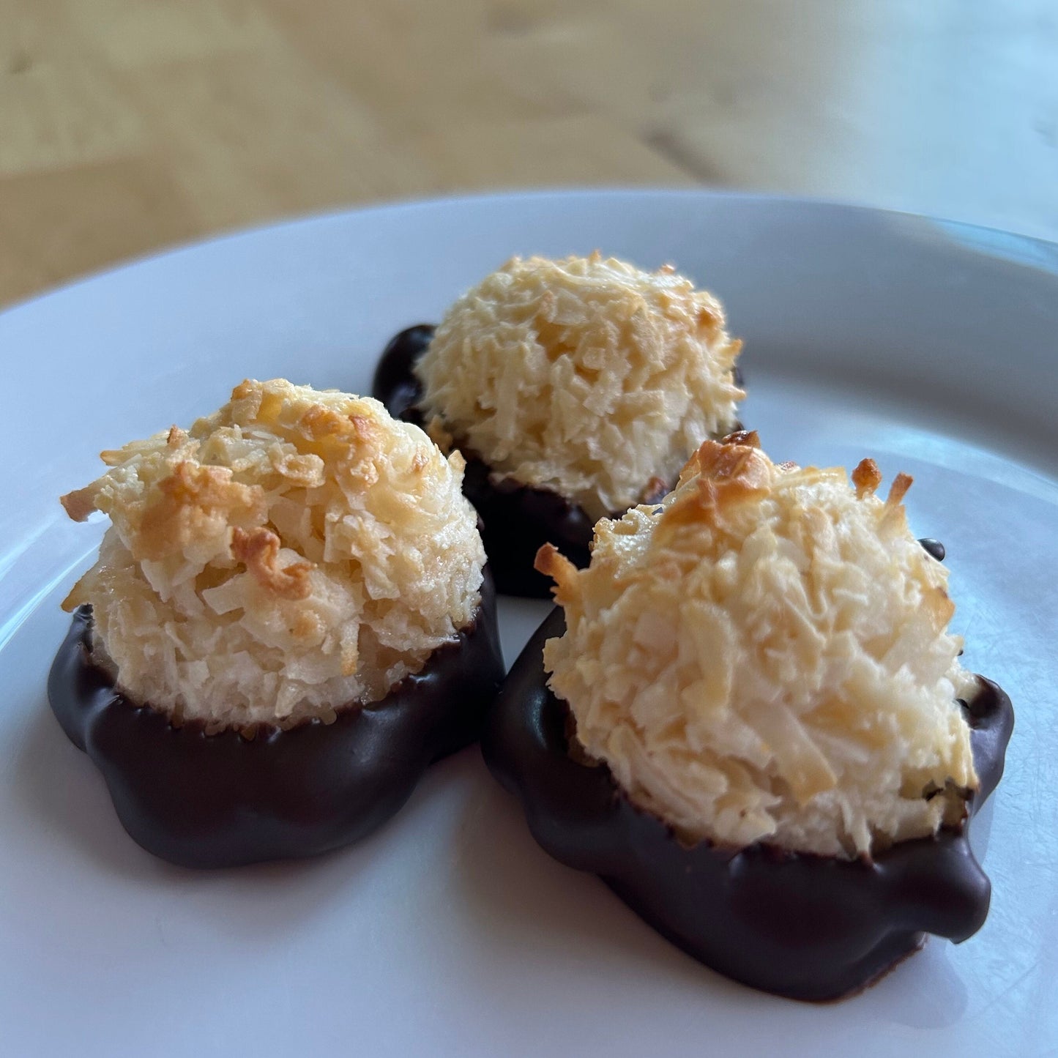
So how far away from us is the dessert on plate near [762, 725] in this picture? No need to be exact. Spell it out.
one hundred sixty-two millimetres
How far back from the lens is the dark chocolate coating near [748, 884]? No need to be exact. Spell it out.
one hundred sixty-five millimetres
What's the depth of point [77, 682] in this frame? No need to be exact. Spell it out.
one hundred eighty-eight millimetres
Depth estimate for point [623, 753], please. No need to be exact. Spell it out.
one hundred sixty-eight millimetres
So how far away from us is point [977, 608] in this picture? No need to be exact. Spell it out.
two hundred nine millimetres
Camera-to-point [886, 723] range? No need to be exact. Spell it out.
one hundred sixty-three millimetres
